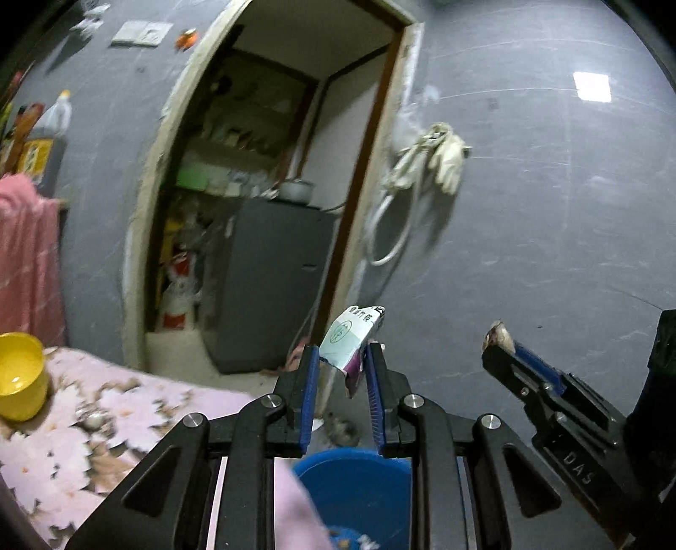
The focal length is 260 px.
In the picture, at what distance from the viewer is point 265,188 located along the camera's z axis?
1849 mm

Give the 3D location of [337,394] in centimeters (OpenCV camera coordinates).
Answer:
(-0.9, 46.9, 104.8)

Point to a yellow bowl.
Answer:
(19, 376)

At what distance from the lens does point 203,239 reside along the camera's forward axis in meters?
1.406

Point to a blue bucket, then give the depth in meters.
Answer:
(359,482), 0.408 meters

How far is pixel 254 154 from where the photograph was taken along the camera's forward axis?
1725 millimetres

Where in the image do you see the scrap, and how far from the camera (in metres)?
(498, 329), 0.139 metres

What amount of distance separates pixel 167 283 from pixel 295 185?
0.953 m

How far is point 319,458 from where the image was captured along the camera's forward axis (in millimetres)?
379

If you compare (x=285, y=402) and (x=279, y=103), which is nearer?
(x=285, y=402)

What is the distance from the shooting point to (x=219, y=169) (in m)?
1.646

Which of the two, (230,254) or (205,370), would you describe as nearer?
(230,254)

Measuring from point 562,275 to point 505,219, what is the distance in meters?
0.227

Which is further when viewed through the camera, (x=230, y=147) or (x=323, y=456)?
(x=230, y=147)

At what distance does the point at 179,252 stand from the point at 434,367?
1484 mm

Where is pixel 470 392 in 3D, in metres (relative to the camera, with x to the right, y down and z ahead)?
(0.375, 0.305, 0.629)

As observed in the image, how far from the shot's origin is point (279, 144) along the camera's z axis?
5.840ft

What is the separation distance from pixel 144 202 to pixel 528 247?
3.254 ft

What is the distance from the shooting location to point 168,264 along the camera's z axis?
50.81 inches

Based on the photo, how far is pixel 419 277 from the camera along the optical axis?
0.836 m

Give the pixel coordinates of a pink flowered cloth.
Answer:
(106,423)
